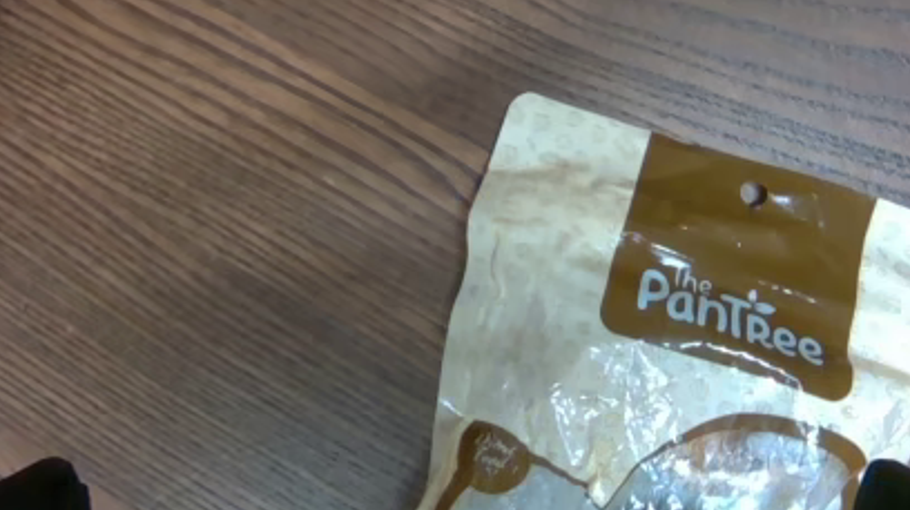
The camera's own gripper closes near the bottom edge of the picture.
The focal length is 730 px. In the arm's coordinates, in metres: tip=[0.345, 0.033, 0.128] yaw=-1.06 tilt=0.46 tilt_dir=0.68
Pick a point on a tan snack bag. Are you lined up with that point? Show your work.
Tan snack bag: pixel (730, 324)
Spot straight below the gripper: (487, 360)
Error right in the image ≈ 0.066 m
Error up in the image ≈ 0.012 m
Image right, in the arm's axes = (cos(yaw), sin(yaw)) = (cos(-1.06), sin(-1.06)) = (0.489, -0.872)
Image up, in the arm's axes = (-sin(yaw), cos(yaw)) = (0.872, 0.489)
Move = error right · image right + error up · image up = 0.066 · (0.489, -0.872) + 0.012 · (0.872, 0.489) = (0.043, -0.052) m
Goal = tip + move = (0.345, 0.033) + (0.043, -0.052) = (0.388, -0.019) m
Length of the move = √(0.043² + (-0.052)²) = 0.067 m
Lined up (within 0.02 m)? 0.067 ≥ 0.02, so no
